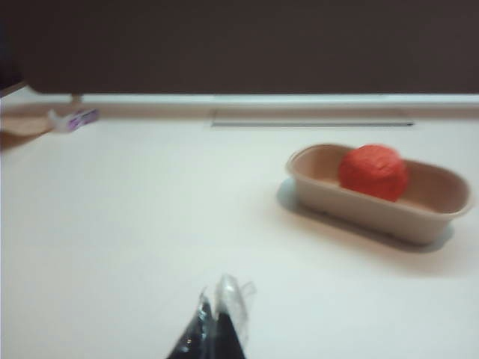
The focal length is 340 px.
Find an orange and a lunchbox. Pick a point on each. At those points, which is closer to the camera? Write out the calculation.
Orange: pixel (373, 171), depth ≈ 35.5 cm
Lunchbox: pixel (419, 221), depth ≈ 31.5 cm
Comparison: 31.5 < 35.5
Closer: lunchbox
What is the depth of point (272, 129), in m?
0.626
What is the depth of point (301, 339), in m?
0.256
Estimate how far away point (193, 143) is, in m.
0.573
